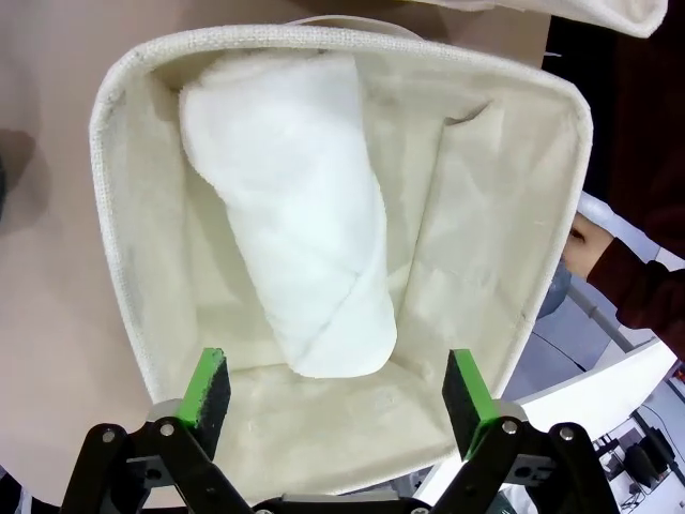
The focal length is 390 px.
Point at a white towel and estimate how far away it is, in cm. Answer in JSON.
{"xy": [299, 235], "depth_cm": 17.9}
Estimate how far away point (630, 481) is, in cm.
322.4
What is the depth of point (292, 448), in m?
0.270
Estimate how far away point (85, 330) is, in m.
0.258
